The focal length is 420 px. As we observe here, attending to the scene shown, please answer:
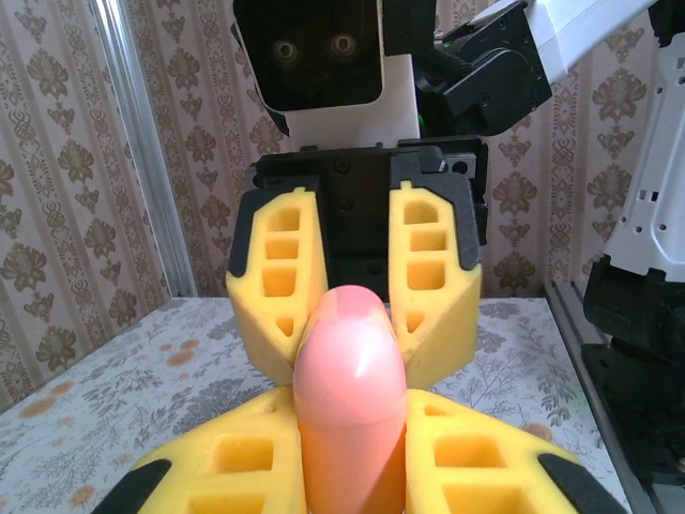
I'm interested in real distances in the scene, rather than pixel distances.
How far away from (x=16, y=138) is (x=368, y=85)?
68.5 centimetres

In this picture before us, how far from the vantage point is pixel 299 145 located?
171mm

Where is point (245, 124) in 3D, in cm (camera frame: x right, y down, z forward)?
(-18.4, -24.3, 76.0)

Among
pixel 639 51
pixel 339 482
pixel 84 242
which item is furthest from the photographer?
pixel 84 242

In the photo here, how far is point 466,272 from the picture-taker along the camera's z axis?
0.114m

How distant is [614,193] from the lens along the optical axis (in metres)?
0.636

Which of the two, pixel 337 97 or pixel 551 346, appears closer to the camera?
pixel 337 97

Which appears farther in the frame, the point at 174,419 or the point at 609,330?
the point at 174,419

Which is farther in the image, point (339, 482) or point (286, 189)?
point (286, 189)

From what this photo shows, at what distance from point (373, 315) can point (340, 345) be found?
0.048 feet

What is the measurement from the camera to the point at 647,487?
1.092 ft

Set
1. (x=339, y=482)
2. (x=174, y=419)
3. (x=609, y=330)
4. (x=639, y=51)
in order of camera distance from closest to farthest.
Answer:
(x=339, y=482), (x=609, y=330), (x=174, y=419), (x=639, y=51)

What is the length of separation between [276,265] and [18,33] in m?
0.749

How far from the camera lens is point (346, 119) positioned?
159 mm

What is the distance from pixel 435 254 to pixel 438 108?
0.425ft

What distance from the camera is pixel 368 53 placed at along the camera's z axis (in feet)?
0.430

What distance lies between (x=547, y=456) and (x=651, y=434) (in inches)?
16.25

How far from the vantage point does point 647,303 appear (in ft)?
1.132

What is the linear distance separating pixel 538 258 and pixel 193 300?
0.649 metres

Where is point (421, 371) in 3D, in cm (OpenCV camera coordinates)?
(1.9, 2.9, 10.5)

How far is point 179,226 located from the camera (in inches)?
34.36

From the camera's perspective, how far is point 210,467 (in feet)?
0.213

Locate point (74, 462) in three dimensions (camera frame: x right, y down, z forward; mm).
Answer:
(-289, 217, 438)
